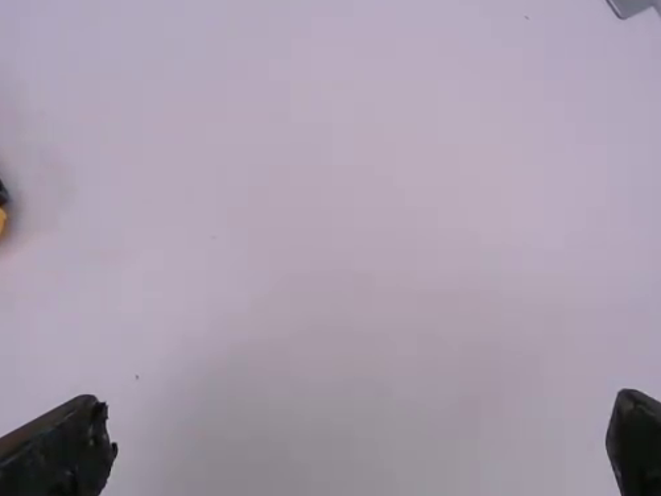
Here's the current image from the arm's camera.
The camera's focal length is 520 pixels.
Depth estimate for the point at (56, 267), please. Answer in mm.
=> 212 mm
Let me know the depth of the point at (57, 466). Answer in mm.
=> 83 mm
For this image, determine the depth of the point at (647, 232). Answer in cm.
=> 27.0 cm
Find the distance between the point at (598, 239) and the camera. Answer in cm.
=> 26.3 cm
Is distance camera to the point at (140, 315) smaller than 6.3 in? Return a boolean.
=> False
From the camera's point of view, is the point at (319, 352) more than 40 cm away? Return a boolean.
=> False
